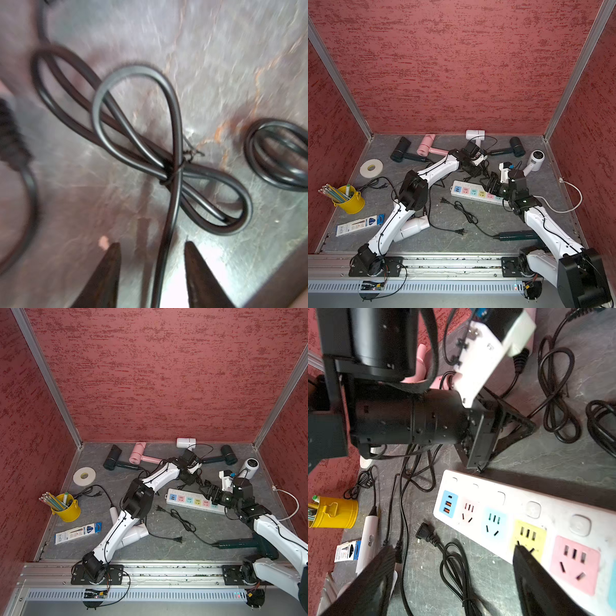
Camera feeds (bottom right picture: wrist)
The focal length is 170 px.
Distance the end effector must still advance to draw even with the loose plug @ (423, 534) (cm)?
16.2 cm.
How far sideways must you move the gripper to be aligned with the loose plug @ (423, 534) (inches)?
Left: 2.2 in.
